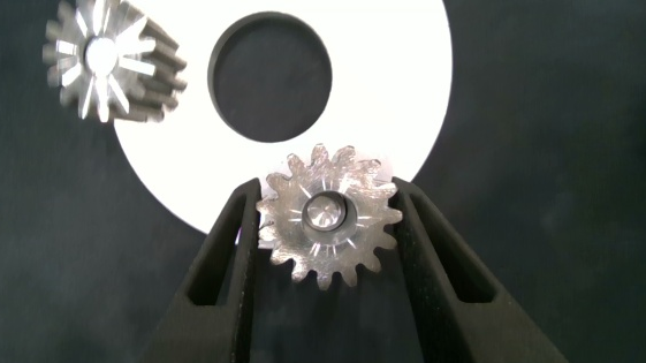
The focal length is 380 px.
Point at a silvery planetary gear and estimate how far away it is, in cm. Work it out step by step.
Position in the image: (326, 213)
Endpoints: (320, 144), (336, 272)
Size in pixels = √((336 − 320)² + (272 − 144)²) = 129 px
Actual size ≈ 3.7 cm
Depth = focal length × actual size ÷ size in pixels = 380 × 3.7 ÷ 129 = 10.9 cm
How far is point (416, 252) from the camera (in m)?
0.096
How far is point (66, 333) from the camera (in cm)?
18.4
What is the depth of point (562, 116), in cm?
14.2
